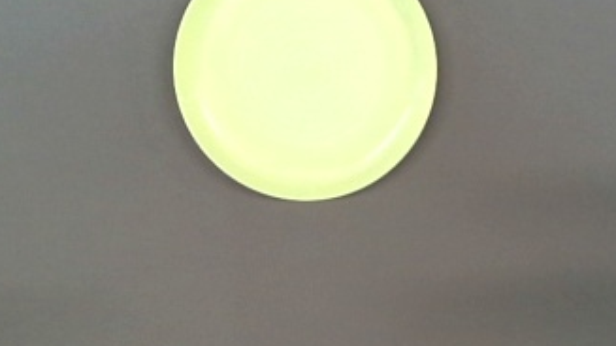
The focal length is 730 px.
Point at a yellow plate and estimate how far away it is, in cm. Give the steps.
Pixel: (304, 62)
Endpoints: (174, 68), (436, 68)
Size in pixels = 436 − 174 = 262 px
Real size ≈ 18.6 cm
Distance = focal length × real size / size in pixels = 730 × 18.6 / 262 = 51.8 cm
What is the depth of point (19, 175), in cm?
54.8
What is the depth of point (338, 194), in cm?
54.5
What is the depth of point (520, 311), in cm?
57.4
